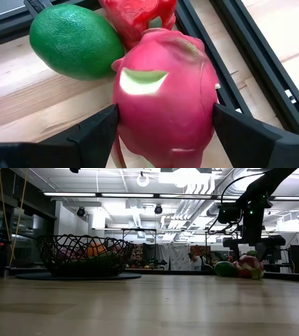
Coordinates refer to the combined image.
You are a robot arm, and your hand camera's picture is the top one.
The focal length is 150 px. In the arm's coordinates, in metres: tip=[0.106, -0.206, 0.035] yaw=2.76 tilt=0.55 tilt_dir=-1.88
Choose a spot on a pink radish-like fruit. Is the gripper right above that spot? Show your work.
Pink radish-like fruit: at (166, 93)
Spot straight below the gripper: (167, 109)
Error right in the picture ≈ -0.001 m
Error up in the picture ≈ 0.009 m
Picture right, in the arm's axes = (cos(yaw), sin(yaw)) = (cos(2.76), sin(2.76)) = (-0.928, 0.372)
Picture up, in the arm's axes = (-sin(yaw), cos(yaw)) = (-0.372, -0.928)
Move = error right × picture right + error up × picture up = -0.001 × (-0.928, 0.372) + 0.009 × (-0.372, -0.928) = (-0.002, -0.009) m
Target = tip + move = (0.106, -0.206) + (-0.002, -0.009) = (0.104, -0.215) m
Distance to move = √((-0.002)² + (-0.009)²) = 0.009 m
Lined up (within 0.02 m)? 0.009 < 0.02, so yes
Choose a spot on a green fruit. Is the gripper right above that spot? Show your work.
Green fruit: at (75, 42)
Spot straight below the gripper: (167, 109)
Error right in the picture ≈ -0.074 m
Error up in the picture ≈ 0.055 m
Picture right, in the arm's axes = (cos(yaw), sin(yaw)) = (cos(2.76), sin(2.76)) = (-0.928, 0.372)
Picture up, in the arm's axes = (-sin(yaw), cos(yaw)) = (-0.372, -0.928)
Move = error right × picture right + error up × picture up = -0.074 × (-0.928, 0.372) + 0.055 × (-0.372, -0.928) = (0.048, -0.079) m
Target = tip + move = (0.106, -0.206) + (0.048, -0.079) = (0.154, -0.285) m
Distance to move = √(0.048² + (-0.079)²) = 0.092 m
Lined up (within 0.02 m)? 0.092 ≥ 0.02, so no
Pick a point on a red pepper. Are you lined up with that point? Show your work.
Red pepper: at (140, 16)
Spot straight below the gripper: (167, 109)
Error right in the picture ≈ -0.021 m
Error up in the picture ≈ 0.076 m
Picture right, in the arm's axes = (cos(yaw), sin(yaw)) = (cos(2.76), sin(2.76)) = (-0.928, 0.372)
Picture up, in the arm's axes = (-sin(yaw), cos(yaw)) = (-0.372, -0.928)
Move = error right × picture right + error up × picture up = -0.021 × (-0.928, 0.372) + 0.076 × (-0.372, -0.928) = (-0.009, -0.078) m
Target = tip + move = (0.106, -0.206) + (-0.009, -0.078) = (0.097, -0.284) m
Distance to move = √((-0.009)² + (-0.078)²) = 0.079 m
Lined up (within 0.02 m)? 0.079 ≥ 0.02, so no
